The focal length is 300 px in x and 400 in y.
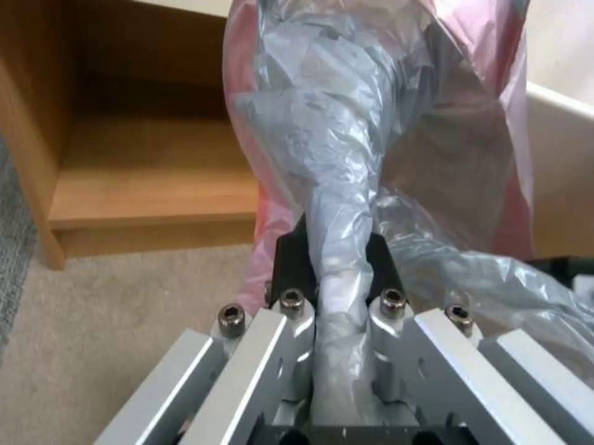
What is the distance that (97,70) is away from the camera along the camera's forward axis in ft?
1.85

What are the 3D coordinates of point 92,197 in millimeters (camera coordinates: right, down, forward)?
(-272, -24, 401)

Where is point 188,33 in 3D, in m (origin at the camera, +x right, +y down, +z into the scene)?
(-0.208, -0.267, 0.575)

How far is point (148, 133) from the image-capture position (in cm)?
50.1

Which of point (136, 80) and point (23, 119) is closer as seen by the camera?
point (23, 119)

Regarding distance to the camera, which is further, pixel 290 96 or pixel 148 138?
pixel 148 138

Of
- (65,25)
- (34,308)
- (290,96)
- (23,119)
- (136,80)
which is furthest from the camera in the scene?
(136,80)

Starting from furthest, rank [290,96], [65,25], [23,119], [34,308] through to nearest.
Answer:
[65,25]
[34,308]
[23,119]
[290,96]

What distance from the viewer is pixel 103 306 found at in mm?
395

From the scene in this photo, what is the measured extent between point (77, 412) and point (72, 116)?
0.33 meters

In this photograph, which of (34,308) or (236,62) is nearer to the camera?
(236,62)

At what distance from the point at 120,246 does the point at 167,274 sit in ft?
0.23

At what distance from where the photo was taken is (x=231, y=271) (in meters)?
0.47

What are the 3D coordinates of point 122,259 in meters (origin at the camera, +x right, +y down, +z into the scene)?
(-0.253, 0.040, 0.436)

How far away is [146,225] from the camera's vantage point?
424 mm

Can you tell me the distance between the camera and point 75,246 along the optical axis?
0.41 metres

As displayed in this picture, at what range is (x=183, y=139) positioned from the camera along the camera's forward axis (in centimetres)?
51.5

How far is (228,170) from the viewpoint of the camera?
1.636ft

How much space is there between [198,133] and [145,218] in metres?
0.17

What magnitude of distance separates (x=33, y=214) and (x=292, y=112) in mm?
389

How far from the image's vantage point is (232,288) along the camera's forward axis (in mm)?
456

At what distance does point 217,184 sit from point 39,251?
24.7cm

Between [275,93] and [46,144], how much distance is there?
0.38 metres
